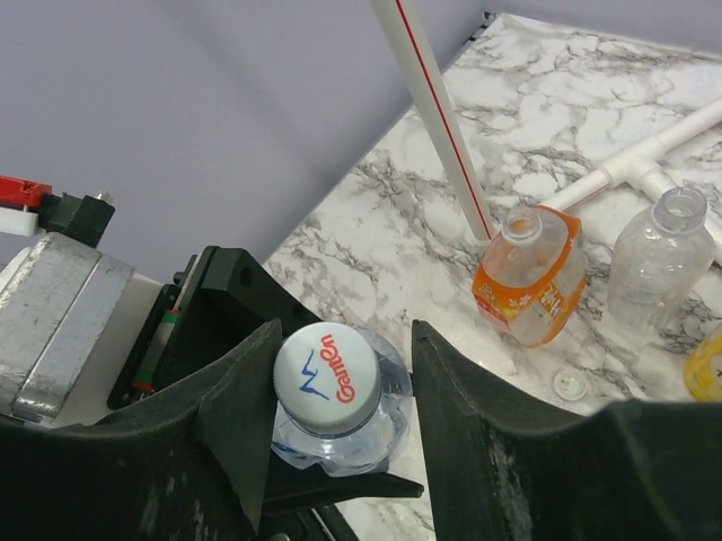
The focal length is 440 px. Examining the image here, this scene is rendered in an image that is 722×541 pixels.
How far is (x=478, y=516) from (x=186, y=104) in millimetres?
584

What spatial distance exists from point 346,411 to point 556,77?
66.0 cm

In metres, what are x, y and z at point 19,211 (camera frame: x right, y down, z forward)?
(-0.092, -0.017, 0.116)

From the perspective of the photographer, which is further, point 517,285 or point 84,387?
point 517,285

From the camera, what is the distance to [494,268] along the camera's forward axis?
0.380 metres

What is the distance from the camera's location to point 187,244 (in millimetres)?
643

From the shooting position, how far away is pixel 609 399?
43.5 cm

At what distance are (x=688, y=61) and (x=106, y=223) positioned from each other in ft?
2.287

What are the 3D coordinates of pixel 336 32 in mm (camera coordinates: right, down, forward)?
(-39, -340, 618)

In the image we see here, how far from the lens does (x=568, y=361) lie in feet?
1.525

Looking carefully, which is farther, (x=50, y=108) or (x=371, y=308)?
(x=371, y=308)

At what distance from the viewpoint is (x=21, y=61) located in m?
0.423

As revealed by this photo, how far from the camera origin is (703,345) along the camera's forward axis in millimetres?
354

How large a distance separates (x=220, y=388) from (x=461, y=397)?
4.8cm

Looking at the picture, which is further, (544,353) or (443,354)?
(544,353)

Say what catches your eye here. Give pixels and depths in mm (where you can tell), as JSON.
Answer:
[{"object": "small clear bottle", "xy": [666, 254]}, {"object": "fitted cap", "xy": [325, 363], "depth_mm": 132}, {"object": "loose cap", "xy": [570, 387], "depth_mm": 453}, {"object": "squat orange bottle", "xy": [530, 283], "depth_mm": 369}]

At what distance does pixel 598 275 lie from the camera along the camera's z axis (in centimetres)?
48.9

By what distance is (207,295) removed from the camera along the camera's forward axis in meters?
0.172
